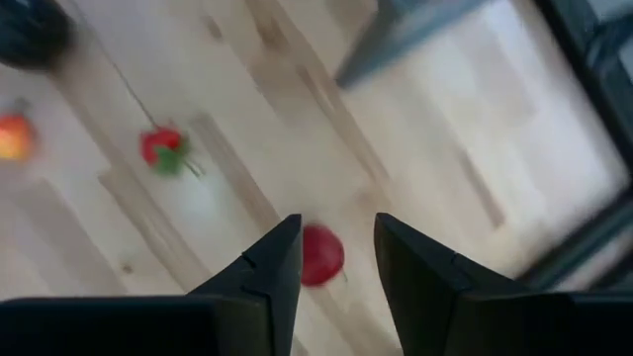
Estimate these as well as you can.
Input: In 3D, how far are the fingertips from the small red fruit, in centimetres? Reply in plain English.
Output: About 12.7 centimetres.
